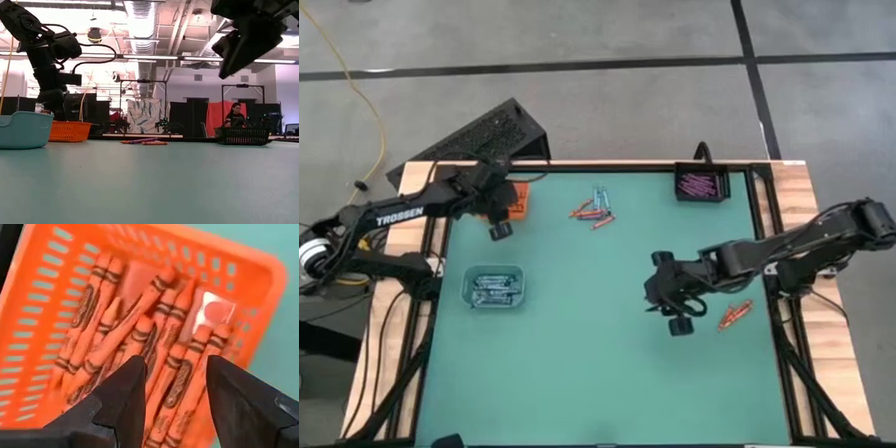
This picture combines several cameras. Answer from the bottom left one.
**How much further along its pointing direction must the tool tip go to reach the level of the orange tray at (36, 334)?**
about 2in

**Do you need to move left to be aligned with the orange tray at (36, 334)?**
yes

